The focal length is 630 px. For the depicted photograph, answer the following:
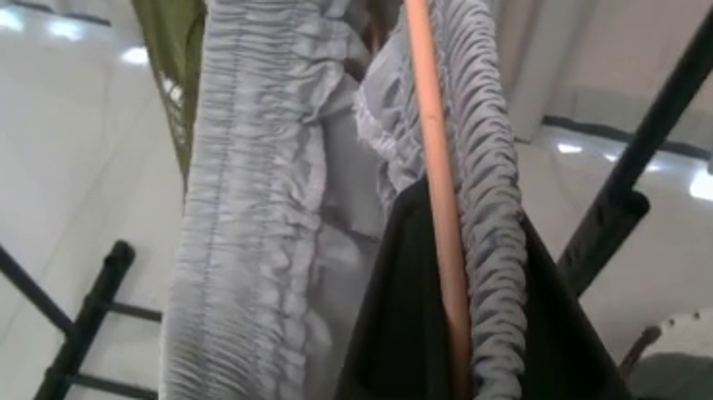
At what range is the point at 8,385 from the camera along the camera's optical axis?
113.2 centimetres

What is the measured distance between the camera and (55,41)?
62.68 inches

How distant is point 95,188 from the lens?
4.491 ft

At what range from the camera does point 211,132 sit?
203 mm

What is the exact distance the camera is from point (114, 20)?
153.8 centimetres

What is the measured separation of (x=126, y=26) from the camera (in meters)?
1.547

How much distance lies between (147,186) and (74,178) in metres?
0.158

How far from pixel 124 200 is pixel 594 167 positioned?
1.081 meters

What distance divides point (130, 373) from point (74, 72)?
781 mm

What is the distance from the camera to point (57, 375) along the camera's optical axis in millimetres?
1116

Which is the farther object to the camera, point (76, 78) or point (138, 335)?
point (76, 78)

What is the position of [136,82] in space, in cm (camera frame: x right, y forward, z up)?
(-52.1, 153.4, 28.0)

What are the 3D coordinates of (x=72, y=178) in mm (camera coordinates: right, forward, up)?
(-606, 1381, 45)

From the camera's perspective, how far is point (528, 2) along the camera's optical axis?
123.3 centimetres

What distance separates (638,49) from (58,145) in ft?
4.213

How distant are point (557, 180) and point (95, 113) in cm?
109.0

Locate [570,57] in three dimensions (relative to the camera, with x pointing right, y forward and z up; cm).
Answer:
(47.4, 134.5, 31.4)

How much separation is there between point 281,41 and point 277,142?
32mm

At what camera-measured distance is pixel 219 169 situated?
20.2 cm
